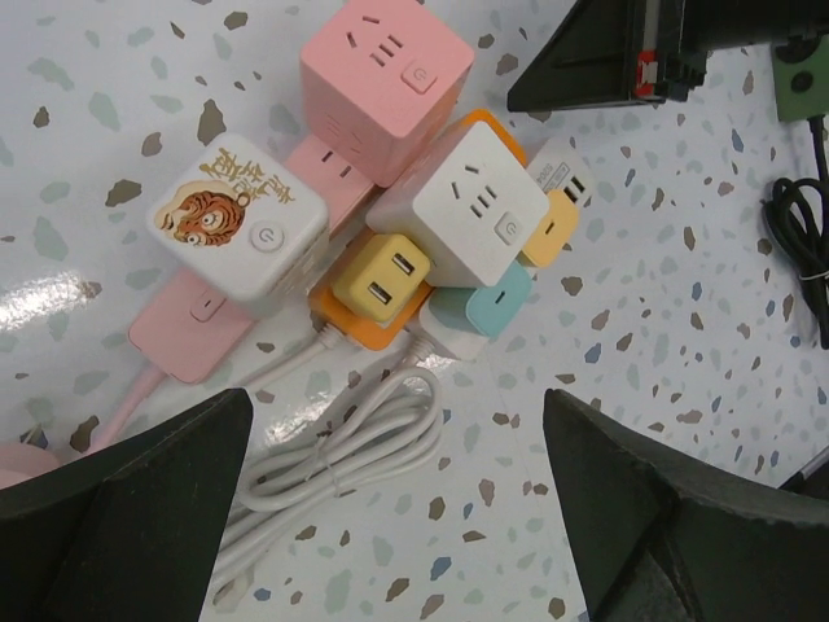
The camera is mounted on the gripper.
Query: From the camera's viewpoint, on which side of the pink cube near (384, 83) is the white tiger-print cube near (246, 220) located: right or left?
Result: left
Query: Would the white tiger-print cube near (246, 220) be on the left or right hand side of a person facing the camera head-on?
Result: right
